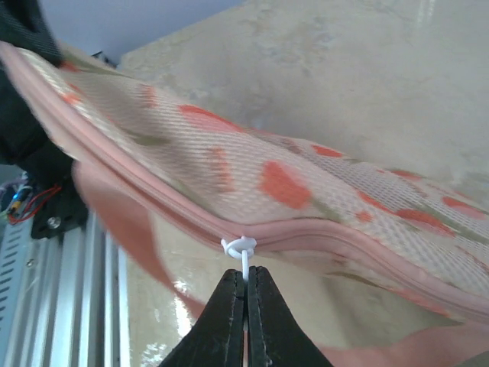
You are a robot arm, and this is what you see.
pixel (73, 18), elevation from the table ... 7.5 cm
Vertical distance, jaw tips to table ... 16.2 cm
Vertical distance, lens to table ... 25.7 cm
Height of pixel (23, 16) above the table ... 21.6 cm
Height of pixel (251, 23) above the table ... 0.0 cm
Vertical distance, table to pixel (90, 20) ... 6.2 cm
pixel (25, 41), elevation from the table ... 21.4 cm
